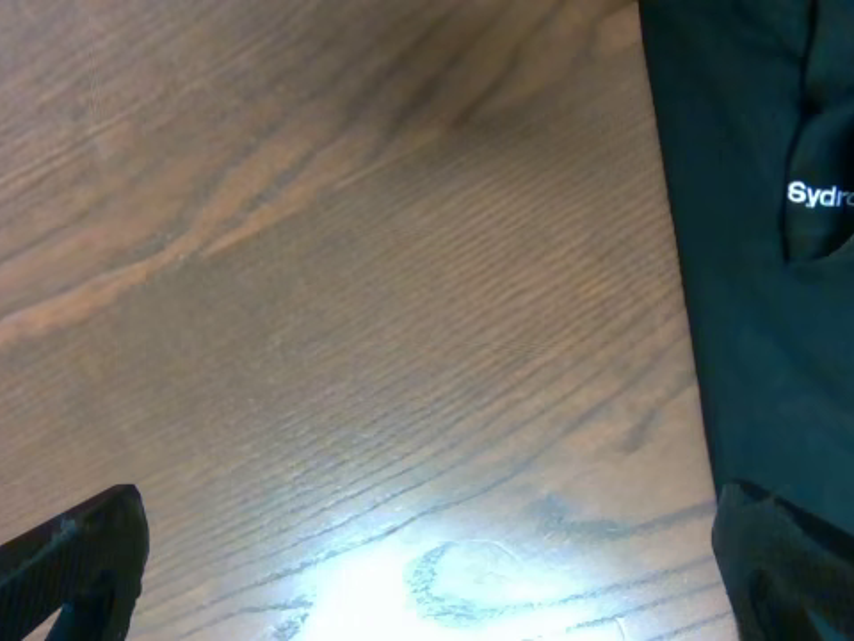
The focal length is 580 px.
- In the end effector's frame, what is the left/right and up/down move toward the dark black garment at [828, 98]?
A) right 7.1 inches; up 2.1 inches
B) left 7.1 inches; up 2.1 inches
C) right 7.1 inches; down 2.1 inches
D) left 7.1 inches; down 2.1 inches
- A) right 7.1 inches; up 2.1 inches
- What is the depth gap between the gripper fingertips and the dark black garment at [828, 98], along the approach direction only?
A) 8.1 inches
B) 3.7 inches
- A) 8.1 inches
